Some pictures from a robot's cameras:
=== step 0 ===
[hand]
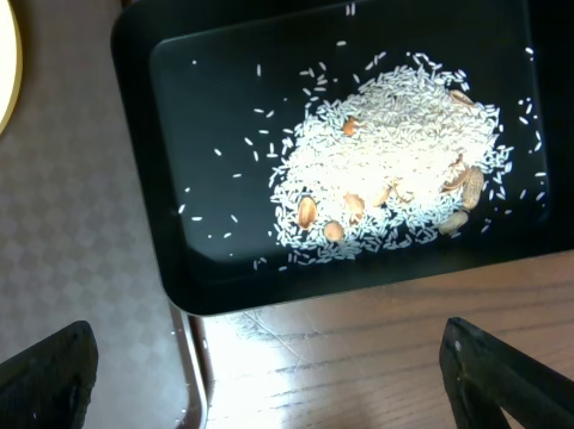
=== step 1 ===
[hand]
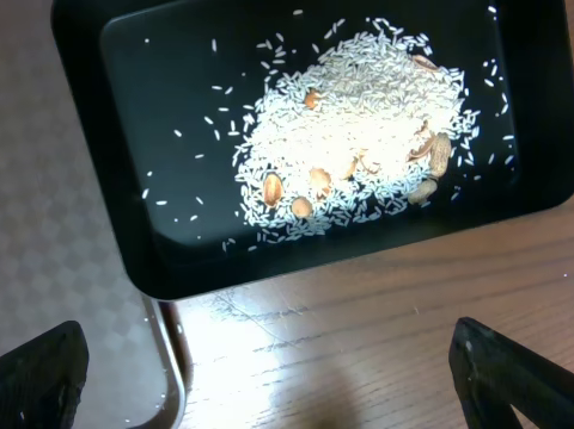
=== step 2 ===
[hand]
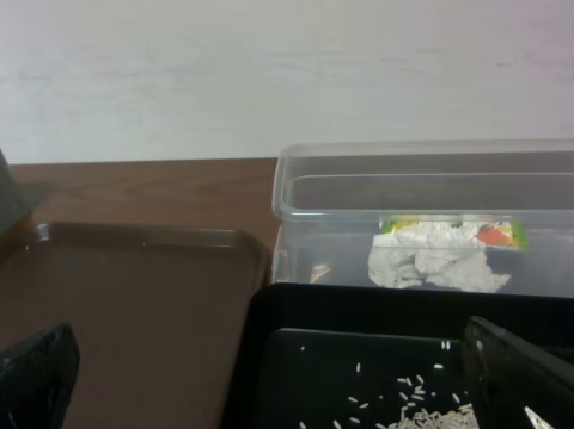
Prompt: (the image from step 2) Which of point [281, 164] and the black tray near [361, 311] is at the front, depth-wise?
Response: The black tray near [361, 311].

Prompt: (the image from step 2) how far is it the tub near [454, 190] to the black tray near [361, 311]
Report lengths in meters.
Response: Approx. 0.169 meters.

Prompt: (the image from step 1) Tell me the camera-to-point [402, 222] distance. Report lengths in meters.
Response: Approx. 0.264 meters.

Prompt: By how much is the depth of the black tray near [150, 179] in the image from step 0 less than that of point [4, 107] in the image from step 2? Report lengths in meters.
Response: 0.350 meters.

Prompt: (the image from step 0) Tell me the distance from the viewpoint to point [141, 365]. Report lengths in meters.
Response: Approx. 0.269 meters.

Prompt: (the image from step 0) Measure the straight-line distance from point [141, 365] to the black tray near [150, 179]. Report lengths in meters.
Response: Approx. 0.136 meters.

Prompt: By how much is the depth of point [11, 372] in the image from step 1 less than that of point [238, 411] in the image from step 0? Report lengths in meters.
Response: 0.208 meters.

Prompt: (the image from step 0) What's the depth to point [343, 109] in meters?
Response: Approx. 0.258 meters.

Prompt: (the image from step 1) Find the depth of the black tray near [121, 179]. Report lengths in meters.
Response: Approx. 0.235 meters.

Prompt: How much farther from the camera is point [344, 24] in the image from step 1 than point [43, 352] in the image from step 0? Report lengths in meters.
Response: 0.170 meters.

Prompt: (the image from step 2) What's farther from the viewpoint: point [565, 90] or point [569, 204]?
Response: Point [565, 90].

